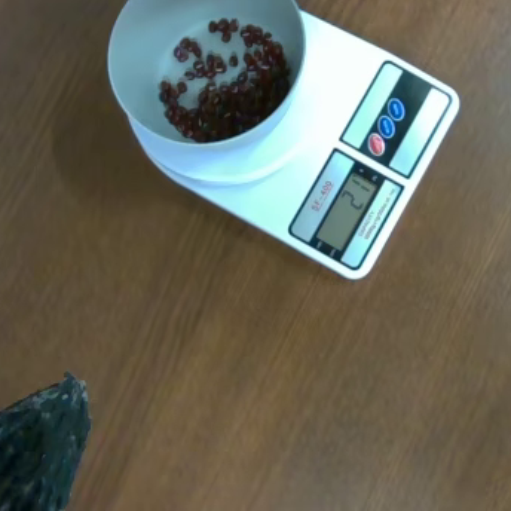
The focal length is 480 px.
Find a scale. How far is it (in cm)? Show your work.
Location: (317, 183)
Endpoints: (238, 216), (341, 30)
Size in the image = sqrt((341 - 238)^2 + (216 - 30)^2) = 213 px
True size: about 15.3 cm
Depth = focal length * true size / size in the image = 480 * 15.3 / 213 = 34.5 cm
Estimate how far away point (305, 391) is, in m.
0.337
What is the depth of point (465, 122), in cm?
35.4
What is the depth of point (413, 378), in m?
0.332
